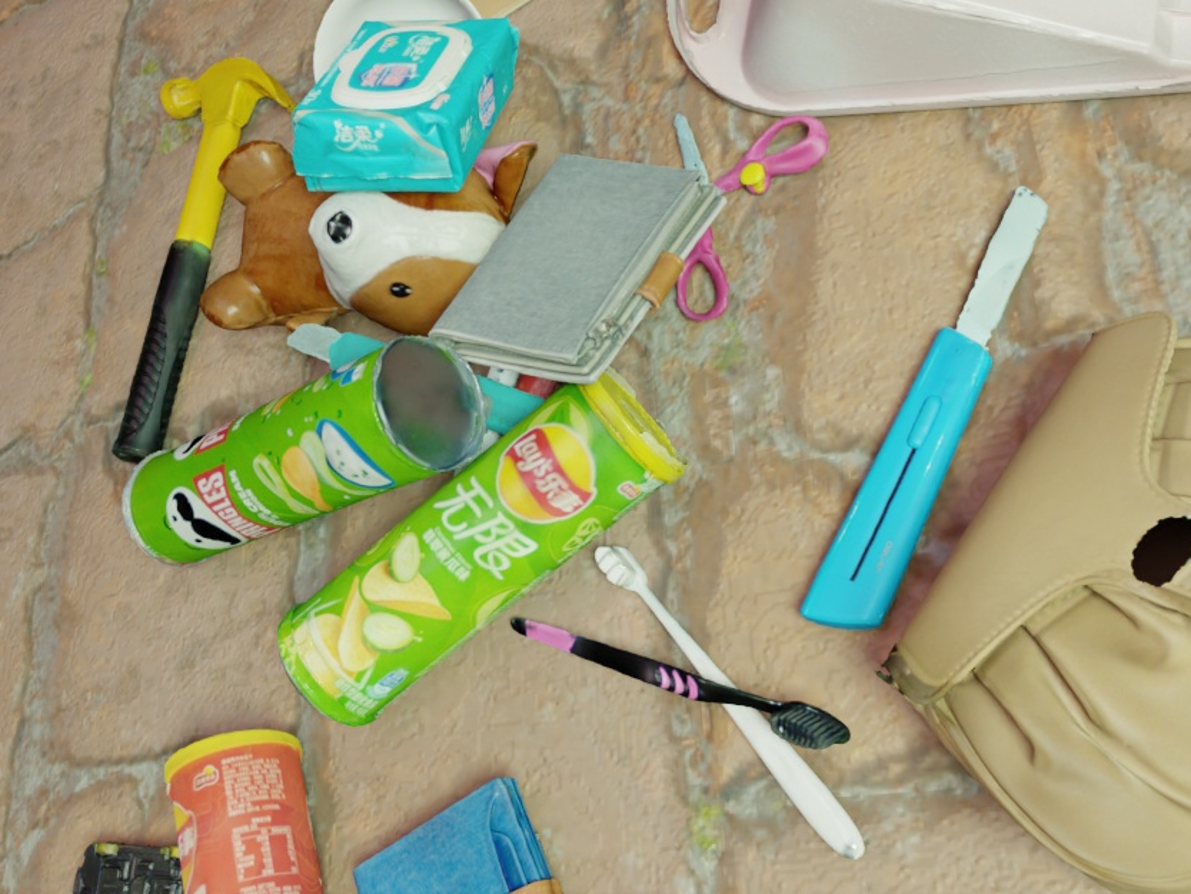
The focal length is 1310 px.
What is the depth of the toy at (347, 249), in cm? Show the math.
Edge pixels: (219, 179), (524, 181)
Real size across the line of sight: about 17.3 cm
Apparent size = sqrt((524 - 219)^2 + (181 - 179)^2) = 305 px
Distance from the camera = focal length * real size / apparent size = 1310 * 17.3 / 305 = 74.3 cm
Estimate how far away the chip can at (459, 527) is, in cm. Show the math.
Edge pixels: (298, 688), (648, 411)
Real size across the line of sight: about 22.1 cm
Apparent size = sqrt((648 - 298)^2 + (688 - 411)^2) = 446 px
Distance from the camera = focal length * real size / apparent size = 1310 * 22.1 / 446 = 64.9 cm
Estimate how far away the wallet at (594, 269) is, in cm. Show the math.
Edge pixels: (662, 165), (515, 371)
Real size across the line of sight: about 12.5 cm
Apparent size = sqrt((662 - 515)^2 + (371 - 165)^2) = 253 px
Distance from the camera = focal length * real size / apparent size = 1310 * 12.5 / 253 = 64.7 cm
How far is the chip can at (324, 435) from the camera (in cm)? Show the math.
Edge pixels: (137, 541), (478, 378)
Real size across the line of sight: about 20.2 cm
Apparent size = sqrt((478 - 137)^2 + (541 - 378)^2) = 378 px
Distance from the camera = focal length * real size / apparent size = 1310 * 20.2 / 378 = 70.0 cm
